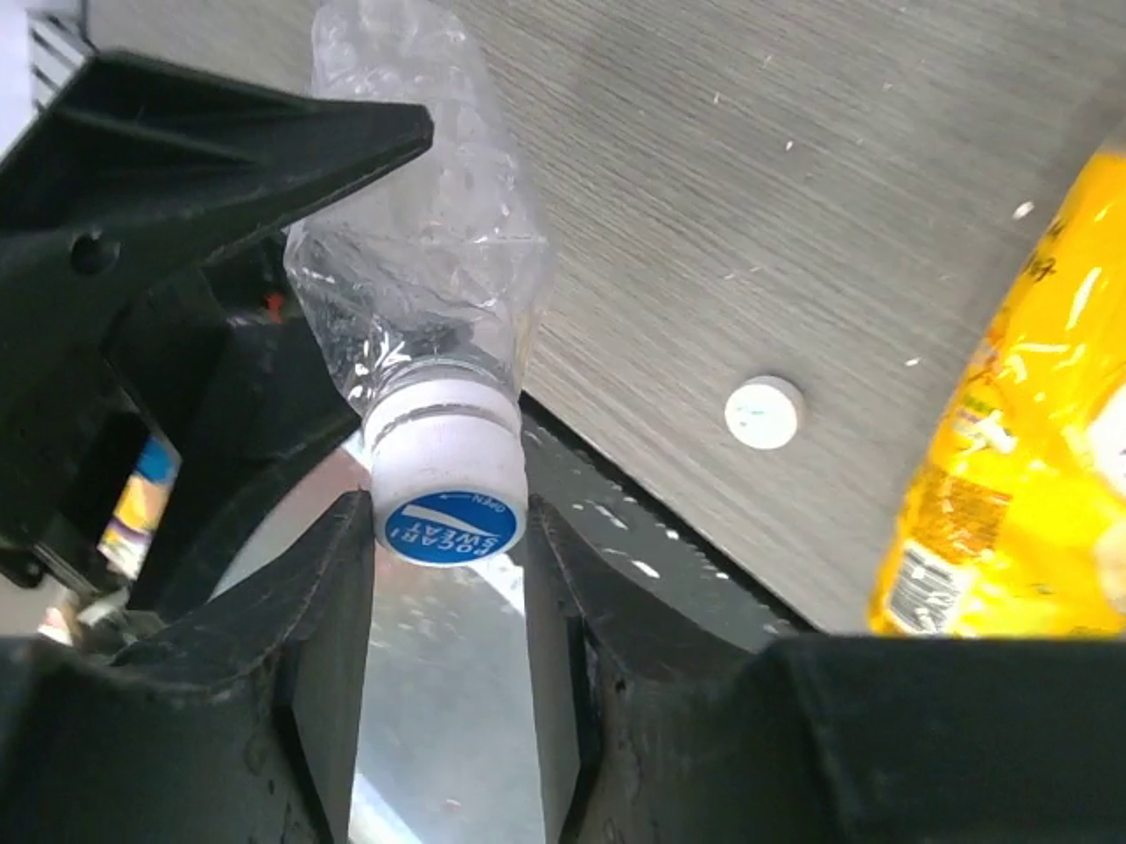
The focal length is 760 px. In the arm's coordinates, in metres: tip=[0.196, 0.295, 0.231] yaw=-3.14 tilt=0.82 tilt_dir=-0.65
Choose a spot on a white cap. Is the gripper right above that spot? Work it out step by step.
White cap: at (442, 429)
Where the gripper would land: (449, 510)
Error right in the picture ≈ 0.003 m
Error up in the picture ≈ 0.020 m
Picture right, in the arm's axes = (cos(yaw), sin(yaw)) = (cos(-3.14), sin(-3.14)) = (-1.000, -0.002)
Picture up, in the arm's axes = (-sin(yaw), cos(yaw)) = (0.002, -1.000)
Move = error right × picture right + error up × picture up = 0.003 × (-1.000, -0.002) + 0.020 × (0.002, -1.000) = (-0.003, -0.020) m
Target = tip + move = (0.196, 0.295) + (-0.003, -0.020) = (0.193, 0.275) m
Distance to move = √((-0.003)² + (-0.020)²) = 0.02022 m
Lined up (within 0.02 m)? 0.02022 ≥ 0.02, so no
